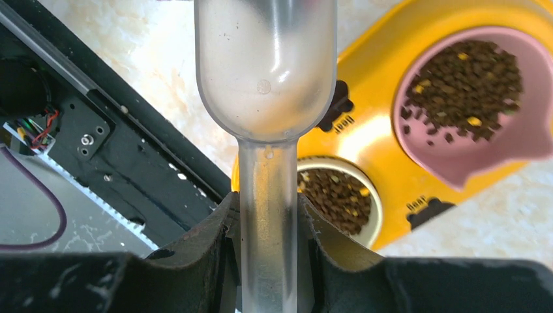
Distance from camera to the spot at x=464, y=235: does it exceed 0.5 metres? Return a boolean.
false
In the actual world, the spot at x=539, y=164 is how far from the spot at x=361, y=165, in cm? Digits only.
19.6
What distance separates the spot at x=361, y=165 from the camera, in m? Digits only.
0.276
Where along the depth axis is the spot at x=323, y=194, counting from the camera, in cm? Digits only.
29.5
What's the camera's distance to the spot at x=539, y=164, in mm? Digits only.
295
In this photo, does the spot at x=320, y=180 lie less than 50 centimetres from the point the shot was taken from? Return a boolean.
true
